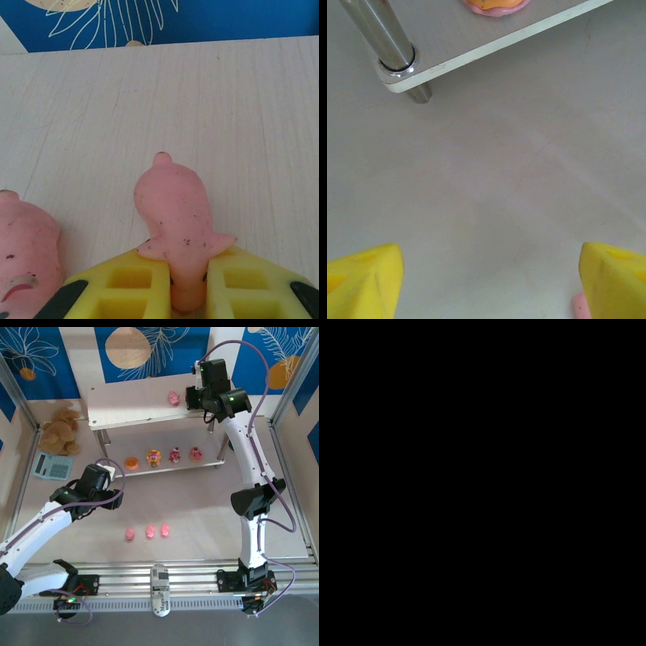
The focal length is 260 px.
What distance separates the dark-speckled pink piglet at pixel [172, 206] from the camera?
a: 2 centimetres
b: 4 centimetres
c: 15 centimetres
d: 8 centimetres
d
